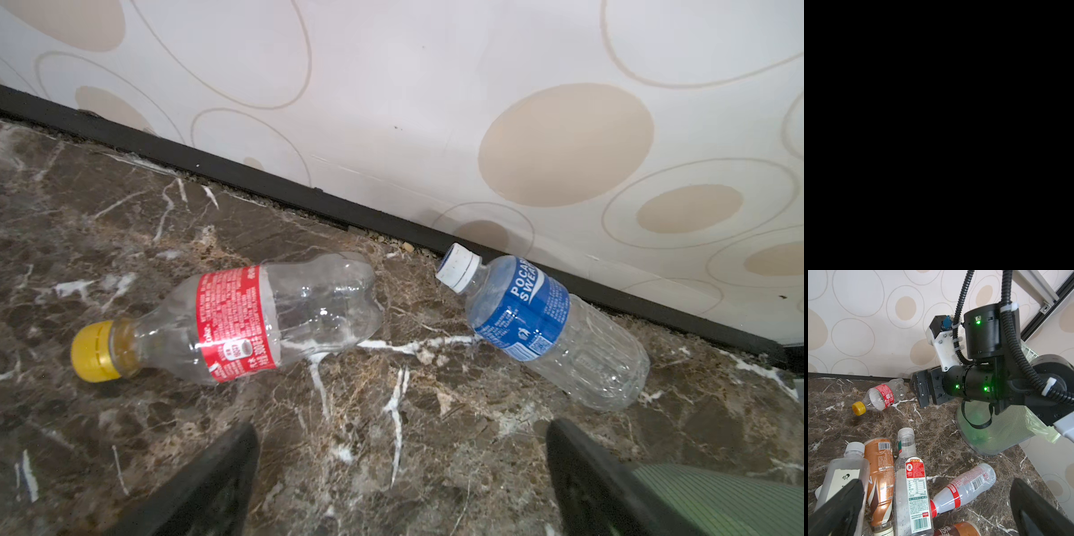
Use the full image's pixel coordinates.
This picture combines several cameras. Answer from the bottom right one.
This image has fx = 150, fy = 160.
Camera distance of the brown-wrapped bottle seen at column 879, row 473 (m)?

The brown-wrapped bottle seen at column 879, row 473 appears at a camera distance of 0.272 meters.

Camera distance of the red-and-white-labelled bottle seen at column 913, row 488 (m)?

The red-and-white-labelled bottle seen at column 913, row 488 appears at a camera distance of 0.281 meters.

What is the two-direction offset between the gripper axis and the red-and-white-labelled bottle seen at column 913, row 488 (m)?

Relative to where the gripper currently aims, the red-and-white-labelled bottle seen at column 913, row 488 lies 0.039 meters to the left and 0.175 meters down.

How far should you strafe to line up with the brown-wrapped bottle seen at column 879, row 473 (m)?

The TCP must translate sideways to align with the brown-wrapped bottle seen at column 879, row 473, by 0.101 meters to the left.

